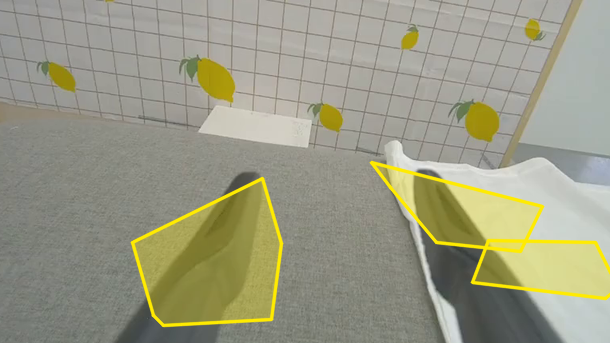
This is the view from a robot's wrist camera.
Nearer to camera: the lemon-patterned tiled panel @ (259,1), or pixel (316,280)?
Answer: pixel (316,280)
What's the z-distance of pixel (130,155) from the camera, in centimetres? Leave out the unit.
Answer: 32.9
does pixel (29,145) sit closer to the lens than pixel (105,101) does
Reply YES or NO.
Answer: YES
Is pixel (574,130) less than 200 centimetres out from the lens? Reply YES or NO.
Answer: YES
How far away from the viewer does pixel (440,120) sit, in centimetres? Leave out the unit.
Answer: 86.3
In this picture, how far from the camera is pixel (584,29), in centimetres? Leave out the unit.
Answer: 88.6
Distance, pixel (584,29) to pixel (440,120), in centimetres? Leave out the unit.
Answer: 42.9
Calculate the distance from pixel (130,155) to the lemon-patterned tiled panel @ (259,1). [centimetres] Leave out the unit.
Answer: 53.3
